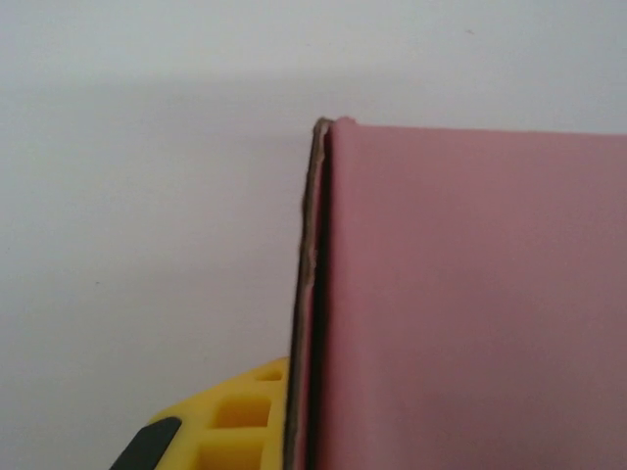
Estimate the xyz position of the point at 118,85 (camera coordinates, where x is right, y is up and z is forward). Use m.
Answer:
(-0.089, 0.069, 0.177)

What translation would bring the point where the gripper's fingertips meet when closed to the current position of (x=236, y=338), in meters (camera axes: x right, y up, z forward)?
(-0.028, -0.002, 0.041)

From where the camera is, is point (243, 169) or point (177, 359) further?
point (243, 169)

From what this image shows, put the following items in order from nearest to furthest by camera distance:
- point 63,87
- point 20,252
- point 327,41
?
point 20,252 < point 63,87 < point 327,41

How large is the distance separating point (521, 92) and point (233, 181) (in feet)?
0.524

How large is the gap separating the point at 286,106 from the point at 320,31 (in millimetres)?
58

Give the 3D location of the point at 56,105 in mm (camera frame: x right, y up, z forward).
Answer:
(-113, 58, 169)

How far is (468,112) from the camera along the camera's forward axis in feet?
0.631

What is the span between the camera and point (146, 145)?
16.5cm

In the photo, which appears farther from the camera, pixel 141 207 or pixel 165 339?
pixel 141 207

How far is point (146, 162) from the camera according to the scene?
161 millimetres

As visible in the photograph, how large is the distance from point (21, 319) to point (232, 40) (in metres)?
0.157

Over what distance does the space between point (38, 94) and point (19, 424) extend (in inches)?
5.37

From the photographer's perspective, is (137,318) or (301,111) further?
(301,111)

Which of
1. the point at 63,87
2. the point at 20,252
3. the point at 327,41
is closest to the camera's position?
the point at 20,252

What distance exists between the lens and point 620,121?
201 millimetres

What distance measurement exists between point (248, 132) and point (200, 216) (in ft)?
0.153

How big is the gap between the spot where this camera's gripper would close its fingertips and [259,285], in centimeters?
5.7

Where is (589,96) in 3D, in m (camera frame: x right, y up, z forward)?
(0.152, 0.075, 0.207)

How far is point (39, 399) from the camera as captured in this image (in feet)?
0.394

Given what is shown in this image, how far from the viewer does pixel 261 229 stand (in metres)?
0.153

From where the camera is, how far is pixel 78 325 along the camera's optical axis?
0.429 feet

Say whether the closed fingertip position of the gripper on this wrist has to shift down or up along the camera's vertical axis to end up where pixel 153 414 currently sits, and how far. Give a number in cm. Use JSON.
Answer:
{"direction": "down", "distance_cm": 2.3}

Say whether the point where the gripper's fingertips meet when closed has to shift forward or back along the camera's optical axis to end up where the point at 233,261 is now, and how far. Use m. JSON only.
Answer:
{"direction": "forward", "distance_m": 0.053}

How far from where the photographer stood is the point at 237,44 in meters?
0.196

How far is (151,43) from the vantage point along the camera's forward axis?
0.191 metres

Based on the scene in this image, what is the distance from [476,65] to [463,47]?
0.046 feet
